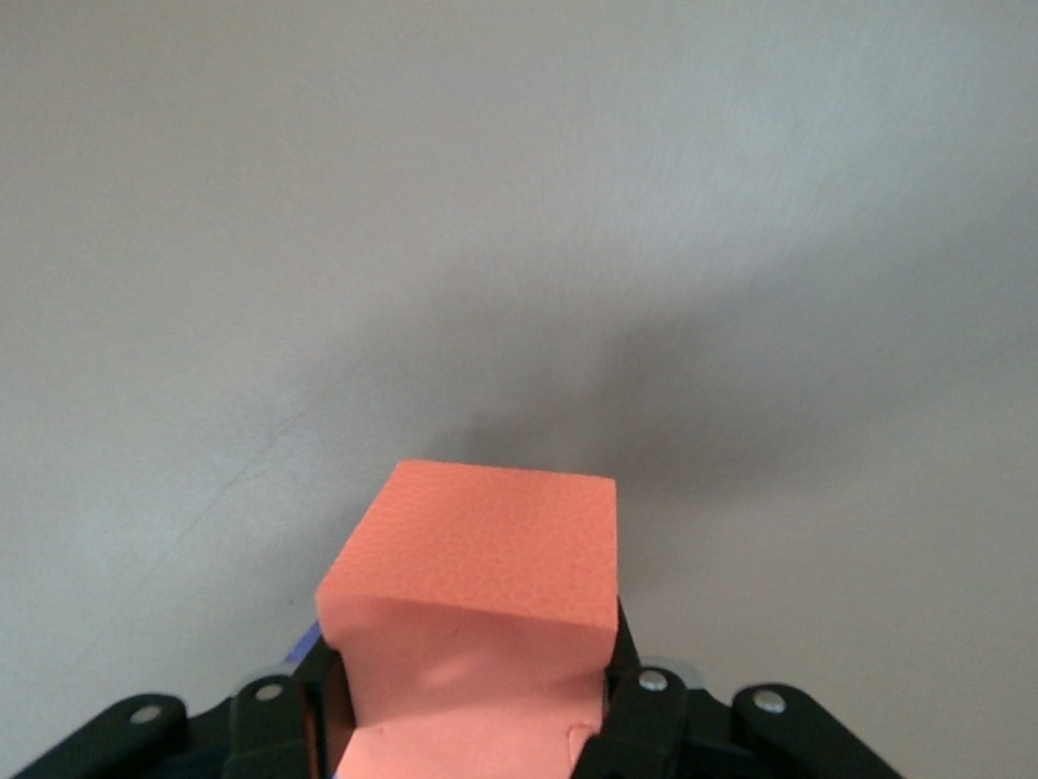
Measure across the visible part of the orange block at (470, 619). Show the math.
True size ≈ 5.9 cm
Opposite edges: (320, 619), (615, 619)
Size in the image = 615 - 320 = 295 px
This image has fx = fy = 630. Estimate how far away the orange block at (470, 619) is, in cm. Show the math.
Depth = focal length * true size / size in the image = 630 * 5.9 / 295 = 12.6 cm
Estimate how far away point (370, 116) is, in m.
0.25
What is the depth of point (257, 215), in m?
0.26
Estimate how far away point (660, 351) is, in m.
0.25
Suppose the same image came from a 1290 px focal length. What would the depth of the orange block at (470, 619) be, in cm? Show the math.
Depth = focal length * true size / size in the image = 1290 * 5.9 / 295 = 25.8 cm
